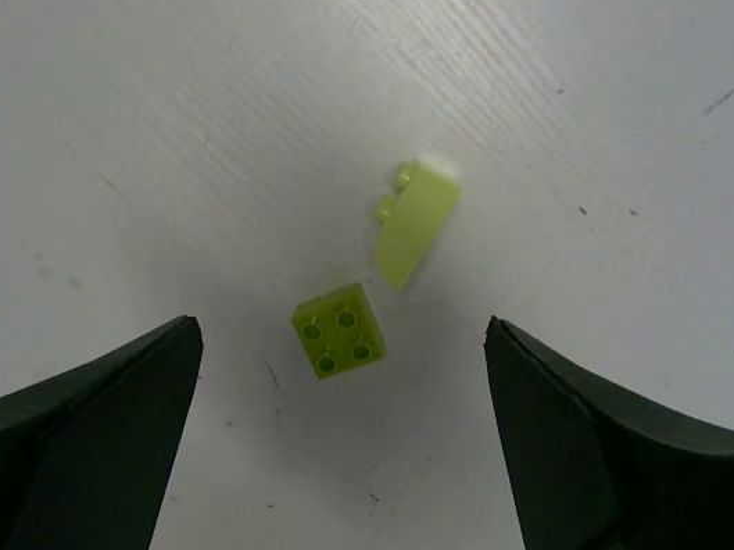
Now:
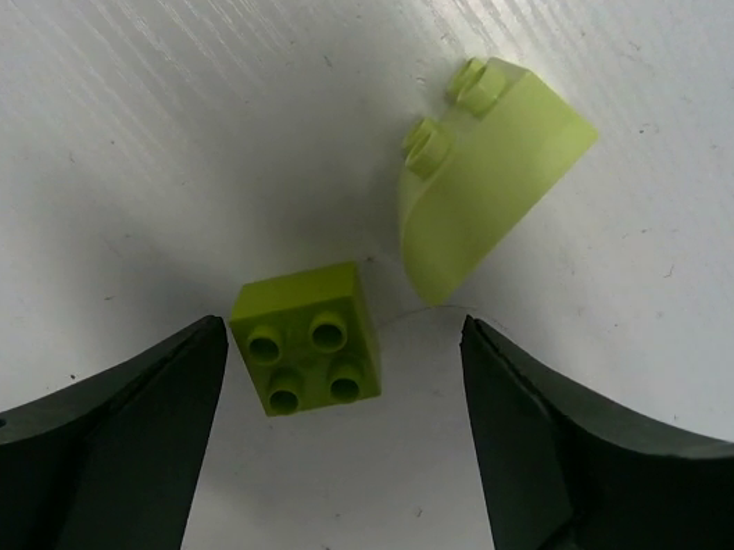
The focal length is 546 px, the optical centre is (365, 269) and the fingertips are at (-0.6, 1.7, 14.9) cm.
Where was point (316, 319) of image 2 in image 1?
[339, 311]
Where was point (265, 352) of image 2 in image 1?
[312, 334]
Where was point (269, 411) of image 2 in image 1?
[319, 372]
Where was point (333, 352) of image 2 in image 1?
[350, 329]
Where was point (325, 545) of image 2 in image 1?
[369, 491]
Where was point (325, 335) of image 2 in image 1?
[345, 319]
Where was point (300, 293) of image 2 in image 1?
[329, 299]
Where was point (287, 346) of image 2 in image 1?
[325, 329]
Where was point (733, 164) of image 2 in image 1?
[567, 197]
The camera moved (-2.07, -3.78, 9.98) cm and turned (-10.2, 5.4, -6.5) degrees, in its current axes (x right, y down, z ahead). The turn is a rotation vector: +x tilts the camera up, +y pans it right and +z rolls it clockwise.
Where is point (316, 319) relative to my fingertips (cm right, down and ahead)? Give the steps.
In image 1: (339, 311)
Lens distortion: small
Without the rotation = (339, 311) rotated by (10.2, -5.4, 6.5) degrees = (288, 207)
Parallax in y = 207 - 319 = -112 px
Pixels from centre = 207 - 269 = -62 px
Depth = (focal length · move down - pixels from centre · move ahead) / parallax = (546 · (-3.78) - (-62) · 9.98) / (-112) = (-2063.88 - (-618.76)) / (-112) = -1445.12 / (-112) = 12.9 cm
Right of the camera = (x - centre x) · depth / focal length = (316 - 365) · 12.9 / 546 = -1.2 cm
Down from the camera = (y - centre y) · depth / focal length = (319 - 269) · 12.9 / 546 = 1.2 cm
From the fingertips = (right, down, depth) - fingertips = (-1.2, 1.2, 12.9) - (-0.6, 1.7, 14.9) = (-0.6, -0.5, -2.0) cm
Would the fingertips close on that exact spot? no
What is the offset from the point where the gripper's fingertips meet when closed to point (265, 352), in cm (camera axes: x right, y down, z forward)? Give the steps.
In image 1: (312, 334)
Lens distortion: small
Without the rotation = (312, 334) rotated by (10.2, -5.4, 6.5) degrees = (258, 227)
Parallax in y = 227 - 352 = -125 px
Pixels from centre = 227 - 269 = -42 px
Depth = (focal length · move down - pixels from centre · move ahead) / parallax = (546 · (-3.78) - (-42) · 9.98) / (-125) = (-2063.88 - (-419.16)) / (-125) = -1644.72 / (-125) = 13.2 cm
Right of the camera = (x - centre x) · depth / focal length = (265 - 365) · 13.2 / 546 = -2.4 cm
Down from the camera = (y - centre y) · depth / focal length = (352 - 269) · 13.2 / 546 = 2.0 cm
From the fingertips = (right, down, depth) - fingertips = (-2.4, 2.0, 13.2) - (-0.6, 1.7, 14.9) = (-1.8, 0.3, -1.7) cm
Would the fingertips close on that exact spot? maybe
